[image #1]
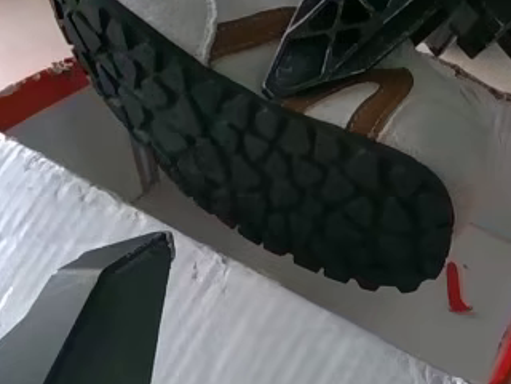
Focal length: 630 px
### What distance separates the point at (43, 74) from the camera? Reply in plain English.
The z-distance from the camera to the point at (43, 74) is 204 millimetres.

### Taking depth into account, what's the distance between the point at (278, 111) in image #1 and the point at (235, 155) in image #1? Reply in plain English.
The distance of the point at (278, 111) in image #1 from the point at (235, 155) in image #1 is about 18 millimetres.

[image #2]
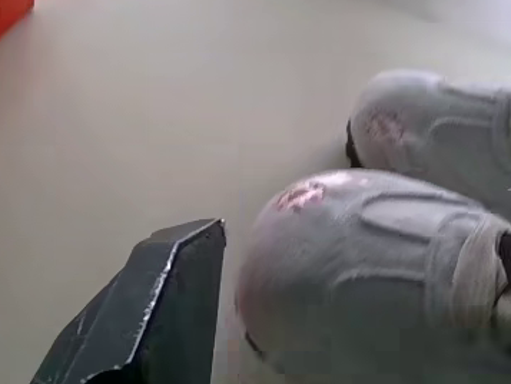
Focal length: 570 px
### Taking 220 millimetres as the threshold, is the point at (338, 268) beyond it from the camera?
no

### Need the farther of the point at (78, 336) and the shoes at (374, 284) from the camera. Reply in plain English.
Comparing how far the point at (78, 336) and the shoes at (374, 284) are from the camera, the farther is the shoes at (374, 284).

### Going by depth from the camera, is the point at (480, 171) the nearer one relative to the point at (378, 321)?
no

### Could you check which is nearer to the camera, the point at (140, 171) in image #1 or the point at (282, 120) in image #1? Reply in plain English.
Out of the point at (140, 171) in image #1 and the point at (282, 120) in image #1, closest to the camera is the point at (282, 120) in image #1.

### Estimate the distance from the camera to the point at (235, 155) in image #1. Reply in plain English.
The distance between the lens and the point at (235, 155) in image #1 is 167 millimetres.

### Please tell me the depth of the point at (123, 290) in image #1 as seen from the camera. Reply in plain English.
In camera coordinates, the point at (123, 290) in image #1 has a depth of 84 millimetres.

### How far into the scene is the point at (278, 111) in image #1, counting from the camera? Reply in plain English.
Looking through the camera, the point at (278, 111) in image #1 is about 157 millimetres away.

